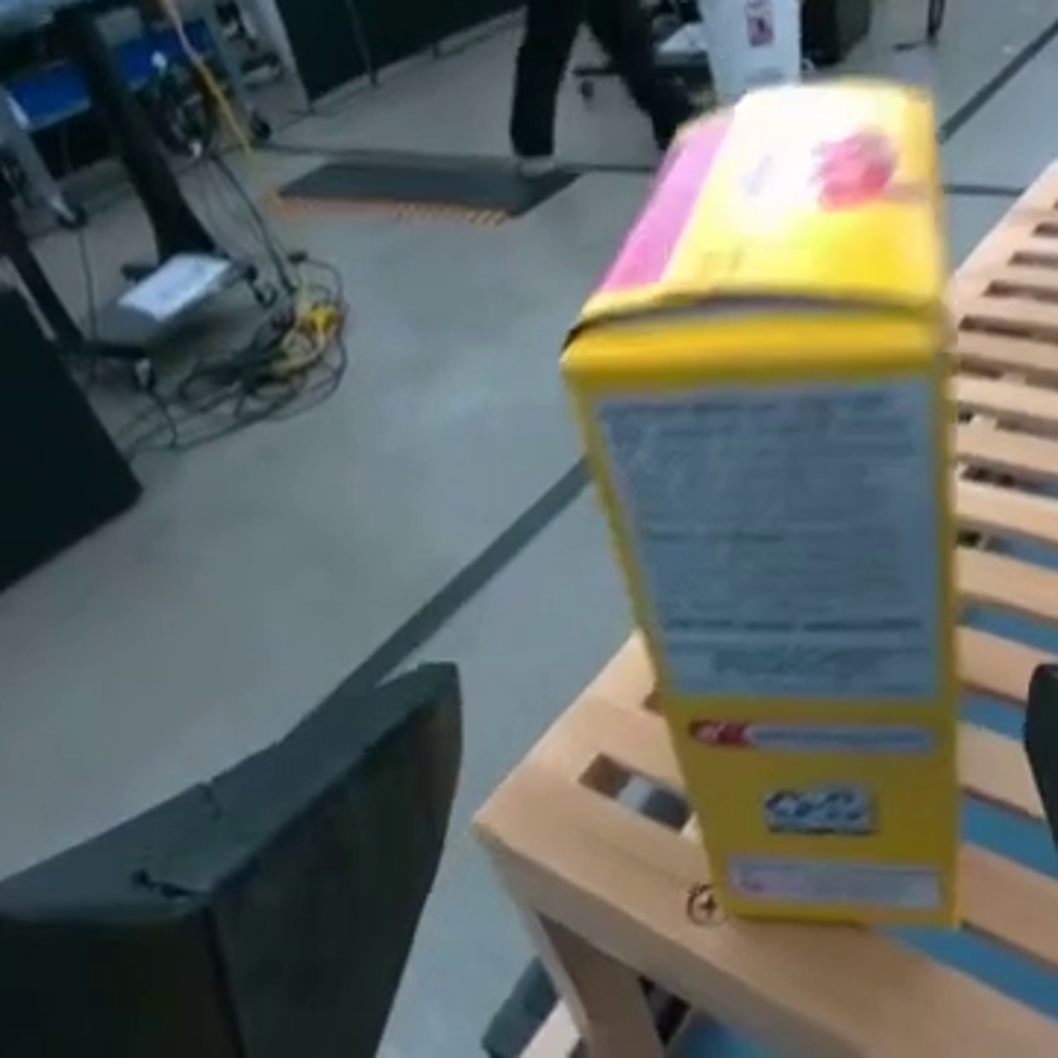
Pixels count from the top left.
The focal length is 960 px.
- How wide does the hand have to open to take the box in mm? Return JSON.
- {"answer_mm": 42}
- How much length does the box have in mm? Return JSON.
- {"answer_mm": 141}
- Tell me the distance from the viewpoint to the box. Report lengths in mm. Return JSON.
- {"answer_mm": 113}
